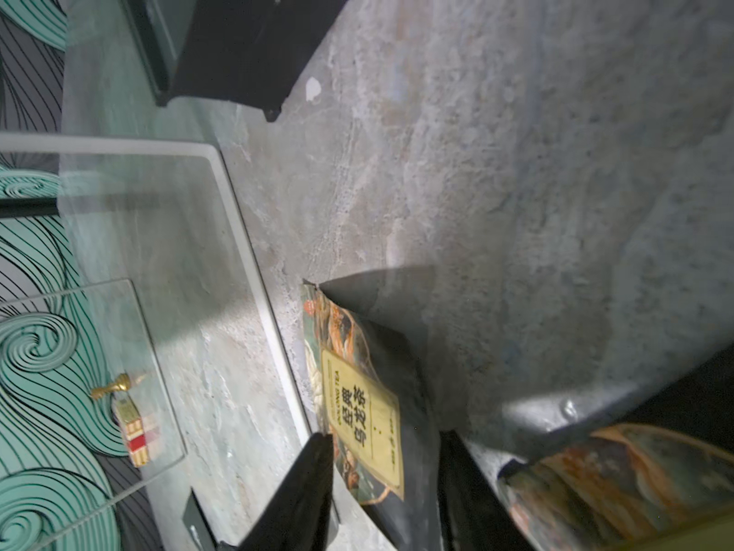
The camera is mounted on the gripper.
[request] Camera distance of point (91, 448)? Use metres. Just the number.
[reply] 0.654
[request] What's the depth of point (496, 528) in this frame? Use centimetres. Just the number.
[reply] 6.2
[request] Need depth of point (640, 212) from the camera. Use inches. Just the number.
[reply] 2.3
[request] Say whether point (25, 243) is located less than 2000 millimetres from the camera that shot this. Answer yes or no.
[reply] Yes.
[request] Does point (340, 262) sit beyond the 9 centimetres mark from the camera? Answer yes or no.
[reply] Yes.
